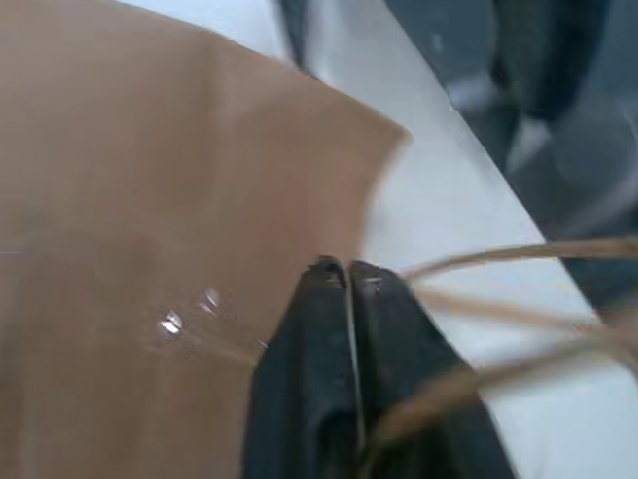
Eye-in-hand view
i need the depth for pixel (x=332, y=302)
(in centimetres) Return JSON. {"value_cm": 7.3}
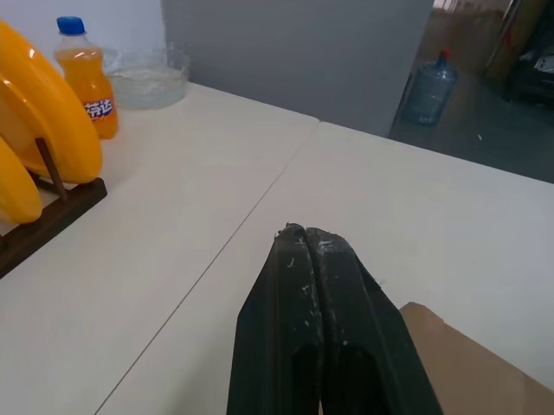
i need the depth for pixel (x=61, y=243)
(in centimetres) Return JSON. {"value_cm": 33.7}
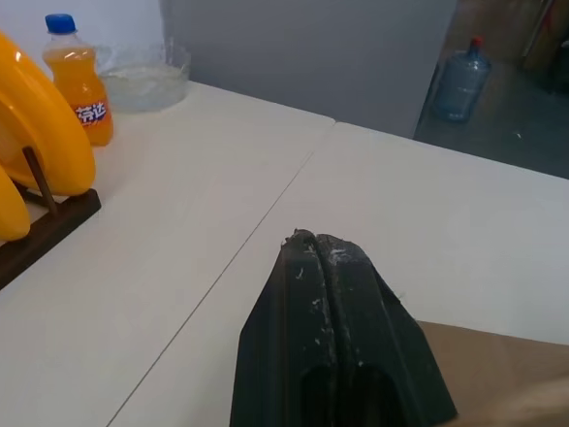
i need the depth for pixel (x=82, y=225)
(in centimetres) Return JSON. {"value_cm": 37.8}
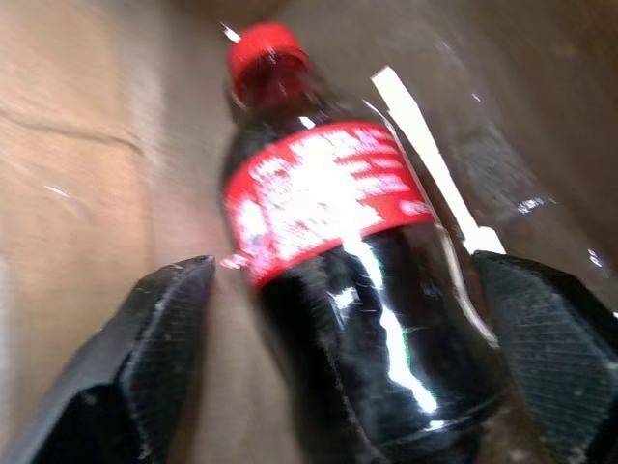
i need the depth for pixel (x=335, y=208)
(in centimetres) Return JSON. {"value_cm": 9.3}
